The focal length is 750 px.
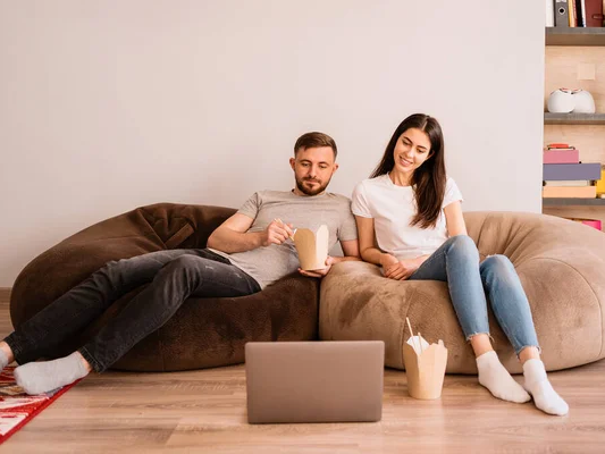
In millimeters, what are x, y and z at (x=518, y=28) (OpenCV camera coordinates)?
(1083, -995, 3765)

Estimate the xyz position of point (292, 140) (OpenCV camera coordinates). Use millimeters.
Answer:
(-52, -444, 3814)

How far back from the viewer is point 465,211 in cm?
354

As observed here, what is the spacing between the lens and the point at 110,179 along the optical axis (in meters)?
3.85

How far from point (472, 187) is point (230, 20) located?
1.49m

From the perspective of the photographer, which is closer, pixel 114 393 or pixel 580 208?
pixel 114 393

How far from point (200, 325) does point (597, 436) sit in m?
1.28

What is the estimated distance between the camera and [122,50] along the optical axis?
3808mm

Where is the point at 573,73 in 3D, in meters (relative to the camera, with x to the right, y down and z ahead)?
(1.54, -0.87, 4.24)

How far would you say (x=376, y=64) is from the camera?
3.78 m

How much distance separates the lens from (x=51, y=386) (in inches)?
84.6

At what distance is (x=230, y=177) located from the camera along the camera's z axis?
12.6 feet

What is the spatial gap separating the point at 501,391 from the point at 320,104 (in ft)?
6.66

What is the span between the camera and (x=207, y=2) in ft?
12.4

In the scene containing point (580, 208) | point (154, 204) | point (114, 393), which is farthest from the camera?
point (580, 208)

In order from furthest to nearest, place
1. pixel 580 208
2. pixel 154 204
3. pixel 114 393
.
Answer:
pixel 580 208 > pixel 154 204 > pixel 114 393

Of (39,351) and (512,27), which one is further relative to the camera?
(512,27)

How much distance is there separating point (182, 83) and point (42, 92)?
0.73 m

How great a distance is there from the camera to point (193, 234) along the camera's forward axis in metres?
3.37

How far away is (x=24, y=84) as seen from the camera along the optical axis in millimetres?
3839

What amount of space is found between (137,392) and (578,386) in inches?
53.3

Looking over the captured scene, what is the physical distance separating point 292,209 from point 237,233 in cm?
27

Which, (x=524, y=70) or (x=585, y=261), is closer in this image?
(x=585, y=261)
